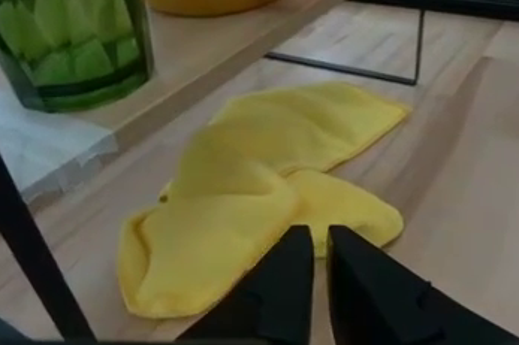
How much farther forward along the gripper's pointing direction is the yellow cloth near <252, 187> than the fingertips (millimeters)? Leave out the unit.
186

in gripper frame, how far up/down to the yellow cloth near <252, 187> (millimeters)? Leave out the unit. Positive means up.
-59

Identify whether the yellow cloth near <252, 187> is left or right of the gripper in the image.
left

